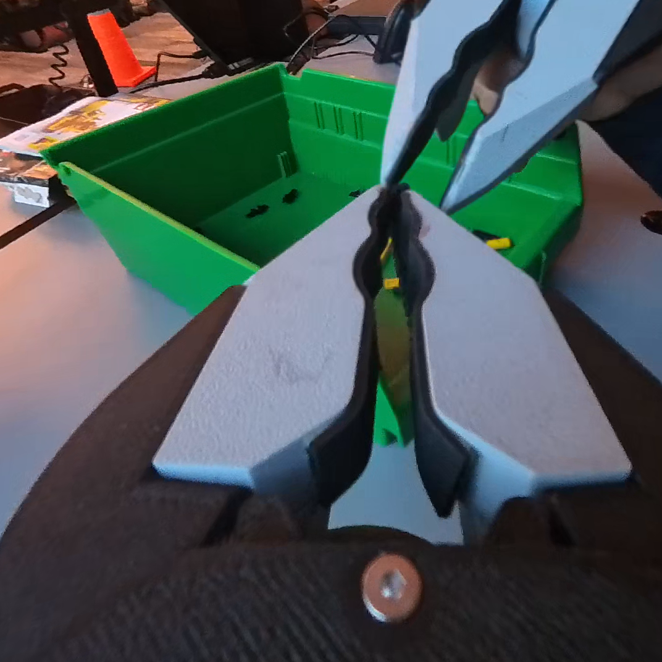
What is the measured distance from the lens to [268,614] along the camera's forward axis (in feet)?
0.181

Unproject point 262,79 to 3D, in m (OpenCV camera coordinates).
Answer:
(-0.058, -0.227, 0.420)

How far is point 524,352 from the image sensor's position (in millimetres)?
80

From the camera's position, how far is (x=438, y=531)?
0.766ft

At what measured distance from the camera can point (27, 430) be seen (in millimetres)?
314

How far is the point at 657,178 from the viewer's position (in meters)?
0.293

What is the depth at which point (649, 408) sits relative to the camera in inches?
2.75

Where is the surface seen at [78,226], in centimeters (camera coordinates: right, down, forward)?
(-21.9, -10.0, 46.7)

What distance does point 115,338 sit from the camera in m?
0.357

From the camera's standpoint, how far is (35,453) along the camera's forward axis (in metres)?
0.302

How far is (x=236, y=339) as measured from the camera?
0.088 m

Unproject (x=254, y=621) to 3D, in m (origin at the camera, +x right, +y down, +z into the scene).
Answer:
(-0.006, 0.026, 0.055)
